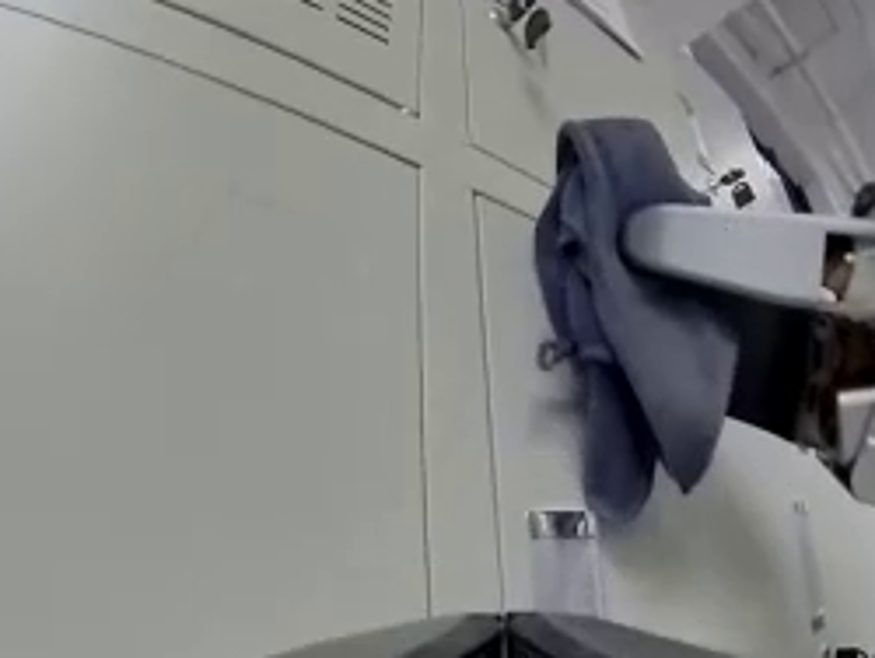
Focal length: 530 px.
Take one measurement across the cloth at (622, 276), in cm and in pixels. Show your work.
Physical size: about 15.0 cm
Edge pixels: (588, 123), (667, 471)
Size in the image = sqrt((667 - 588)^2 + (471 - 123)^2) = 357 px
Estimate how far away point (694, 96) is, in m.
0.62
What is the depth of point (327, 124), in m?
0.20
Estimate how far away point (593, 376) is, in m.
0.23
